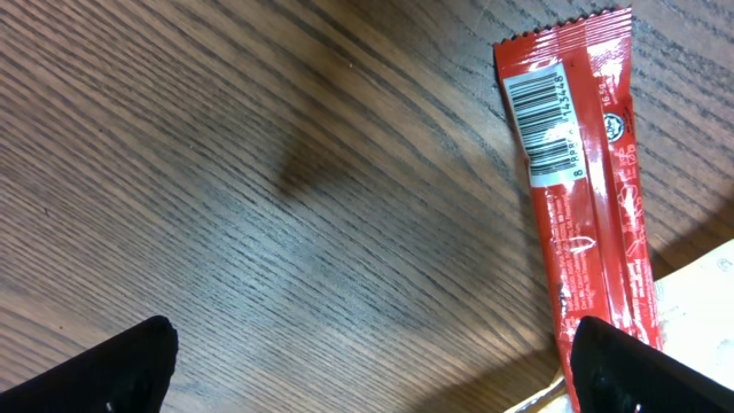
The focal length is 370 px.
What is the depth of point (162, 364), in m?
0.089
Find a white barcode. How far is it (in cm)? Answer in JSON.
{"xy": [539, 95], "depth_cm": 10.3}
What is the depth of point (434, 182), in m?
0.120
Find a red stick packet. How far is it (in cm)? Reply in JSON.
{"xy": [564, 64], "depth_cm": 10.0}
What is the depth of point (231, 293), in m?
0.144
